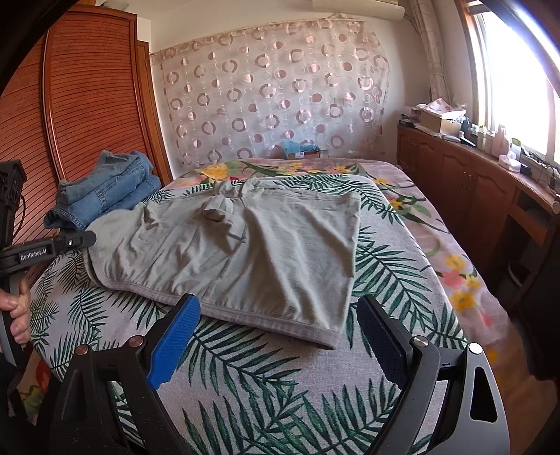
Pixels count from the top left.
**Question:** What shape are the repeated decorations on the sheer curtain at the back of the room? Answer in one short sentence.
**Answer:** They are round, like circles or rings.

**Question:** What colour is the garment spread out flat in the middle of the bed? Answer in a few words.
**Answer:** Greyish beige

**Question:** What's the range from the camera to the surface at column 389, row 114?
**Answer:** 1645 mm

**Question:** Which is nearer to us in this shot, the surface at column 196, row 355 or the surface at column 121, row 109?
**Answer:** The surface at column 196, row 355

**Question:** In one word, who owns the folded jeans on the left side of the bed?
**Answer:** Unknown

